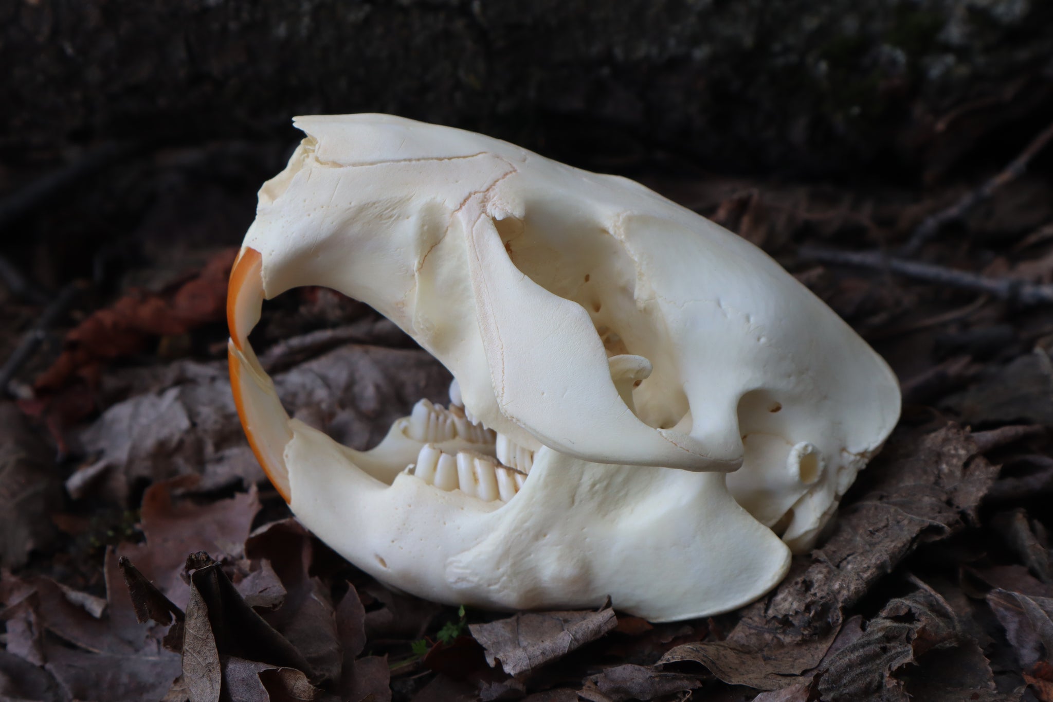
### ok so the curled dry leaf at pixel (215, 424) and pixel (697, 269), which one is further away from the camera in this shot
The curled dry leaf at pixel (215, 424).

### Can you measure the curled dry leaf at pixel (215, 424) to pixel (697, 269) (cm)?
About 12.2cm.

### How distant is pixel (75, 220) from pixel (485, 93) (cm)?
About 14.8cm.

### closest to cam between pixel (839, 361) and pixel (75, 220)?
Pixel (839, 361).

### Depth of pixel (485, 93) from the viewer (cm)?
About 25.4cm.

